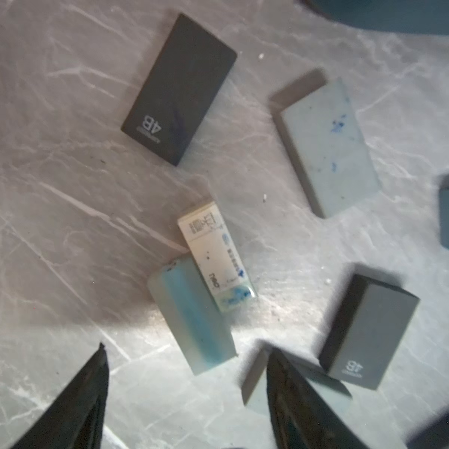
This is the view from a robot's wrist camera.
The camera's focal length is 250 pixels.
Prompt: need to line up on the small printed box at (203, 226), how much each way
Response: right 0.005 metres, then up 0.041 metres

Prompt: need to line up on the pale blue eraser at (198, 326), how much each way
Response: right 0.004 metres, then up 0.004 metres

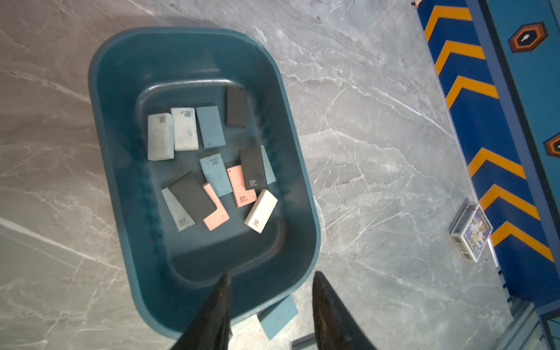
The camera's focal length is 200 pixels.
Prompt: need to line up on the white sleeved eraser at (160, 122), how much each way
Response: left 0.118 metres, then up 0.039 metres

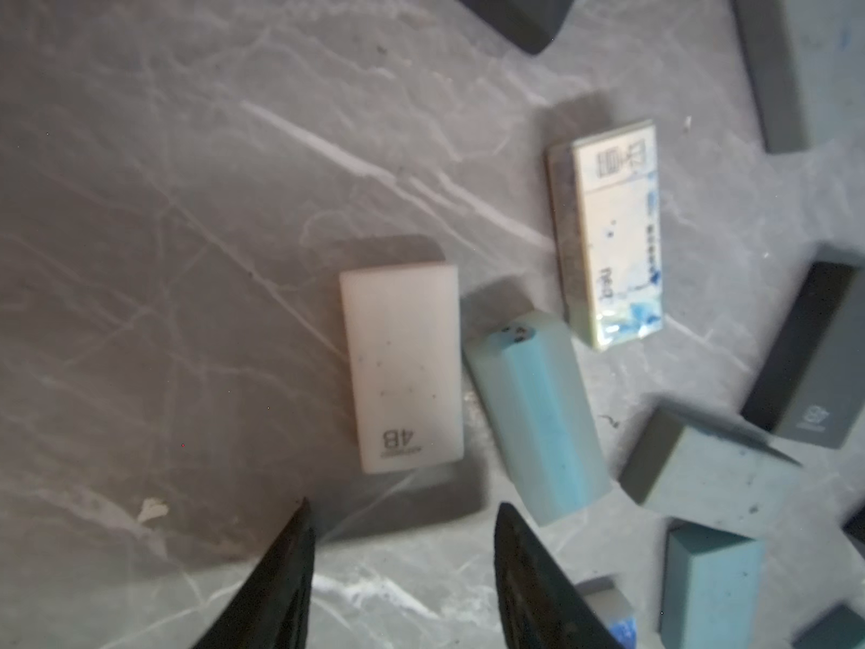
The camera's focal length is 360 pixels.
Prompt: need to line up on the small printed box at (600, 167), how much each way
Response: right 0.038 metres, then up 0.081 metres

